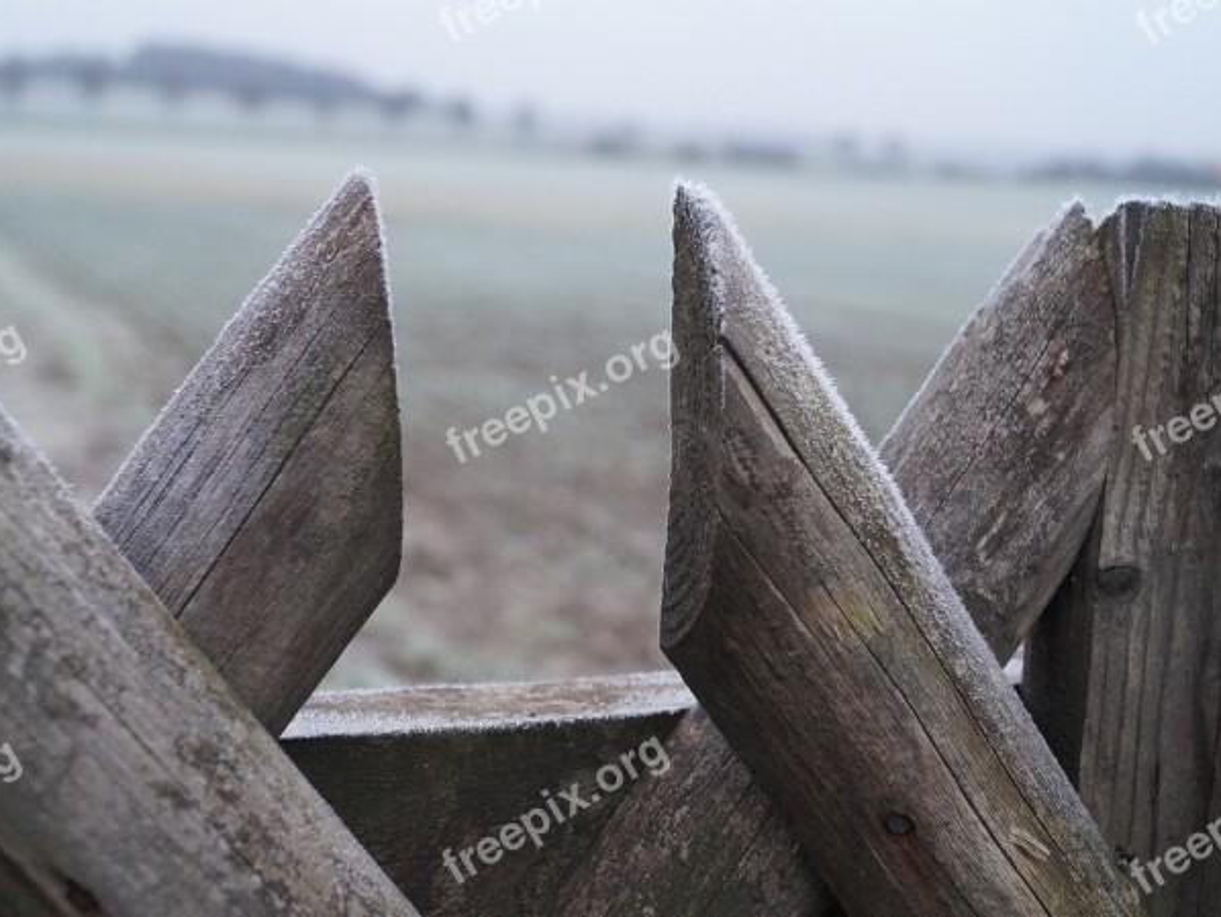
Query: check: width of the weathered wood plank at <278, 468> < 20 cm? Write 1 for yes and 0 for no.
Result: 1
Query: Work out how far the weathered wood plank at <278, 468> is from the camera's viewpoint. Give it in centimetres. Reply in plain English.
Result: The depth of the weathered wood plank at <278, 468> is 73.6 cm.
